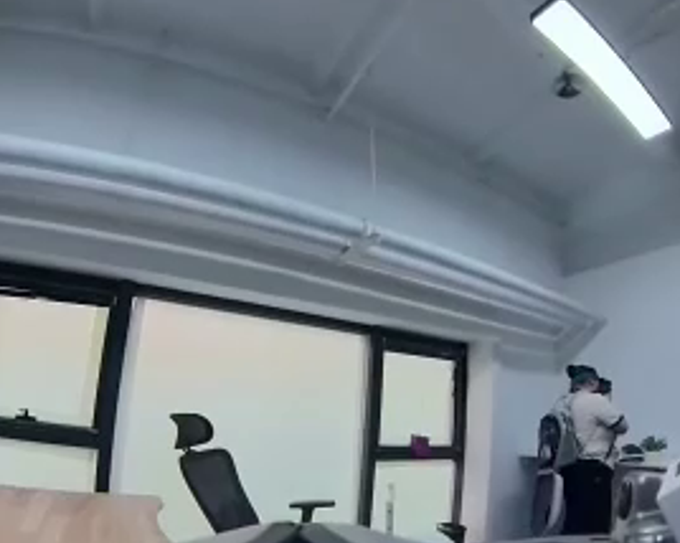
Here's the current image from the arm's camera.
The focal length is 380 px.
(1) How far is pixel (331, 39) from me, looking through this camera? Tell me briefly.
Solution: In this image, the depth of pixel (331, 39) is roughly 2.27 m.
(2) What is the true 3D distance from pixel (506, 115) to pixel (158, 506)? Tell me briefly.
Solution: As the crow flies, pixel (506, 115) to pixel (158, 506) is 3.22 m.
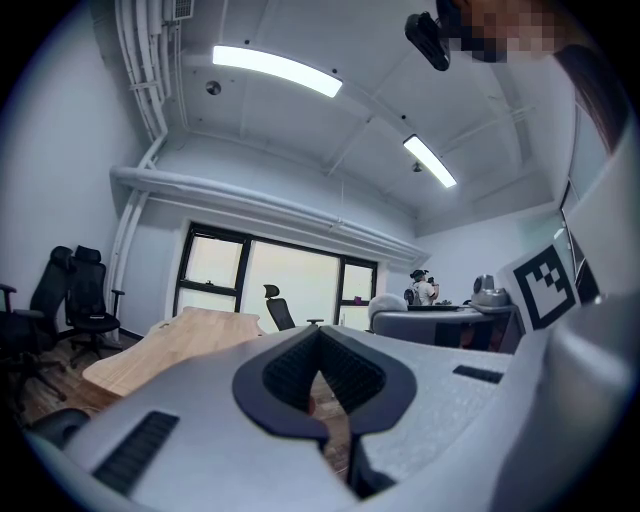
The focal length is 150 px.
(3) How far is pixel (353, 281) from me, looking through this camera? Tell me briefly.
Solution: In this image, the depth of pixel (353, 281) is roughly 2.92 m.
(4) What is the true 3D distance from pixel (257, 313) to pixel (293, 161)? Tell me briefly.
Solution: As the crow flies, pixel (257, 313) to pixel (293, 161) is 2.50 m.
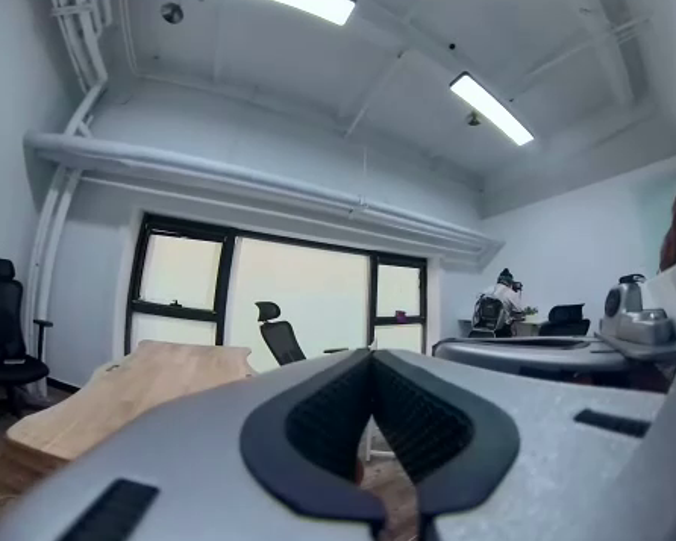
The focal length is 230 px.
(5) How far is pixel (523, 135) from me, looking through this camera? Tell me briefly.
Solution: In this image, the depth of pixel (523, 135) is roughly 1.63 m.
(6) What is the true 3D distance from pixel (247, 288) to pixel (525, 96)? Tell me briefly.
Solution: As the crow flies, pixel (247, 288) to pixel (525, 96) is 3.79 m.
